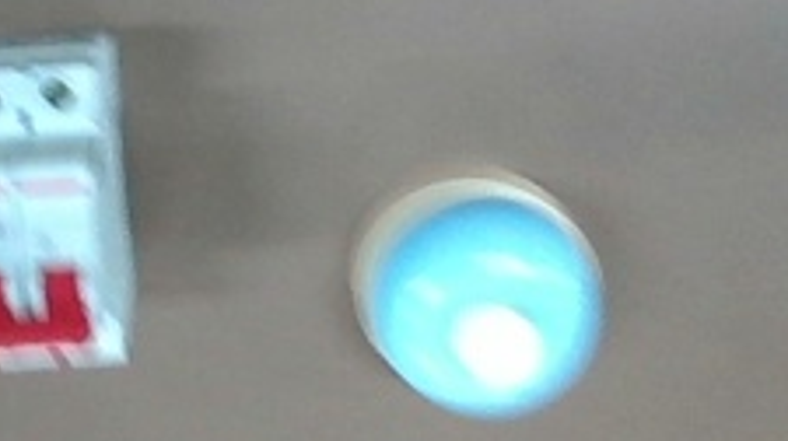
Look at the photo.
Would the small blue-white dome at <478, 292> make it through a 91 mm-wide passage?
Yes.

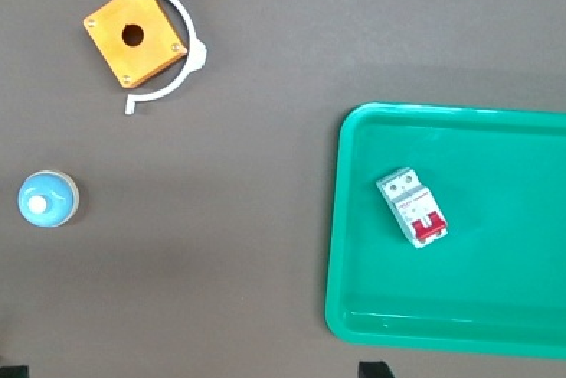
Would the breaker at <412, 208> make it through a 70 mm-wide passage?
Yes.

